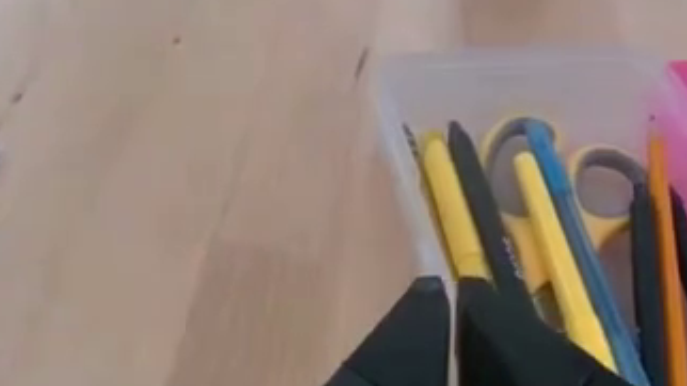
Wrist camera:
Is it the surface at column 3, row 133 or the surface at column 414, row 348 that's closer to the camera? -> The surface at column 414, row 348.
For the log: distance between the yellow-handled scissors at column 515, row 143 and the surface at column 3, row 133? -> The distance is about 207 mm.
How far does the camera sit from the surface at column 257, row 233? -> 259 mm, roughly.
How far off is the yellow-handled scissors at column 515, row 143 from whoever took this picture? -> Maybe 297 mm.
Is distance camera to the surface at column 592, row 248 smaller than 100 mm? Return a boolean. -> False
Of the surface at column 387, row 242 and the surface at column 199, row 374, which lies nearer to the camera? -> Going with the surface at column 199, row 374.
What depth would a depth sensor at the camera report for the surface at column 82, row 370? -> Depth: 214 mm.
